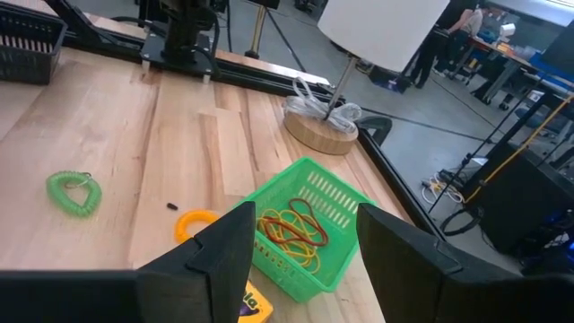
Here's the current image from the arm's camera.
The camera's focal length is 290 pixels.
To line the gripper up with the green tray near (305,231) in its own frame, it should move 1 cm right and 14 cm down.
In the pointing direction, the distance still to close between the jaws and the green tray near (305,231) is 20 cm.
